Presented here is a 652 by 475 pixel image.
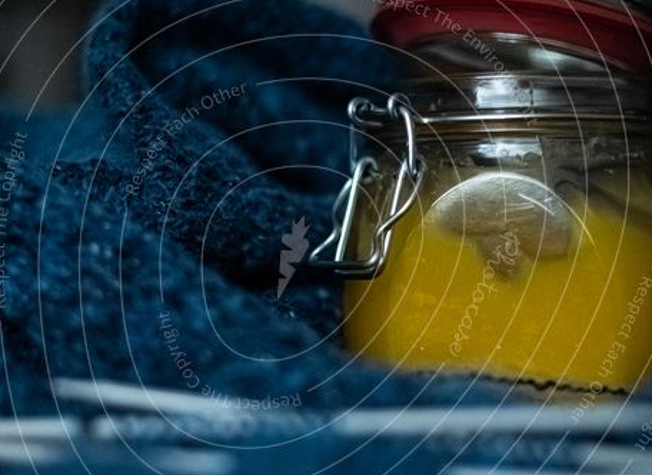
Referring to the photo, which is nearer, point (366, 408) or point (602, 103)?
point (366, 408)

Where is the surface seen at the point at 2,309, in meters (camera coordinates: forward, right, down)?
(0.25, -0.07, 0.02)

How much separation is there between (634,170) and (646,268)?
0.08 ft

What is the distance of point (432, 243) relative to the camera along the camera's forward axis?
268 millimetres

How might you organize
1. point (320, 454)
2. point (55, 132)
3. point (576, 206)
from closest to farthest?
point (320, 454), point (576, 206), point (55, 132)

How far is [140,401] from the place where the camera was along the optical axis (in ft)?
0.80

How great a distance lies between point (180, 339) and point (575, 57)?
11 centimetres

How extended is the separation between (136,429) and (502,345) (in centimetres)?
8

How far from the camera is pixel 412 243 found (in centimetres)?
27

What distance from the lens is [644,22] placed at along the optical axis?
0.89 feet

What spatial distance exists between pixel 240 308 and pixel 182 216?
0.15 feet

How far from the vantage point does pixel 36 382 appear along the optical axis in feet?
0.79

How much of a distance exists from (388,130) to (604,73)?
0.18 ft

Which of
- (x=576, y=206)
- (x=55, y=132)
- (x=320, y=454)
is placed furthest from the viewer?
(x=55, y=132)

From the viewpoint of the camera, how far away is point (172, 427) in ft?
0.79

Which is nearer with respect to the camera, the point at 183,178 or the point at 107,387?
the point at 107,387

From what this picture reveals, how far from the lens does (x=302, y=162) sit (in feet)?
1.12

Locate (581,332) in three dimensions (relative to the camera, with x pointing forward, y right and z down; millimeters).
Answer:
(257, 57, 21)

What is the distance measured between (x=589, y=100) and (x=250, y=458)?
4.6 inches

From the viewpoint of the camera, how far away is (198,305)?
254mm

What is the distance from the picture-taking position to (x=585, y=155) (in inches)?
10.7

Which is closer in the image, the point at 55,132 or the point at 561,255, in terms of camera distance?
the point at 561,255

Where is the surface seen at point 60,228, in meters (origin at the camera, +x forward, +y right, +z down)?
(0.25, -0.06, 0.00)
